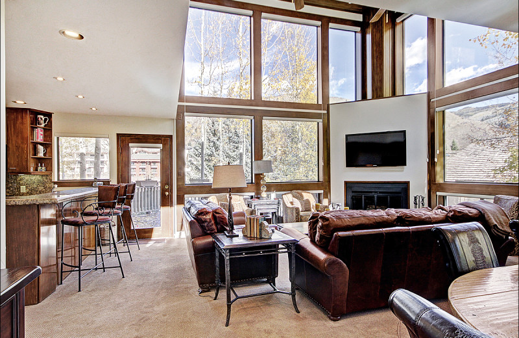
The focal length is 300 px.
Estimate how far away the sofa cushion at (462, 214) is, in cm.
270.3
